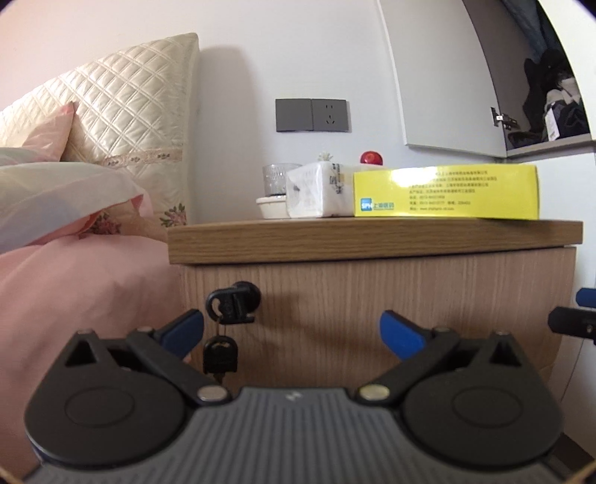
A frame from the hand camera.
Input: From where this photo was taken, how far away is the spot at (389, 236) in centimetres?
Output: 17.1
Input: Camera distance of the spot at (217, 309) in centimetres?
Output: 17.5
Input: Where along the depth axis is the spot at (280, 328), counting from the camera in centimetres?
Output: 18.7
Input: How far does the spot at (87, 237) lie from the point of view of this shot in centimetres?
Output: 28.2
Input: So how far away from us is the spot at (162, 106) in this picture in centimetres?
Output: 45.7
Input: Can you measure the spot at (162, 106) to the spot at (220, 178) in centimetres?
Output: 21.5
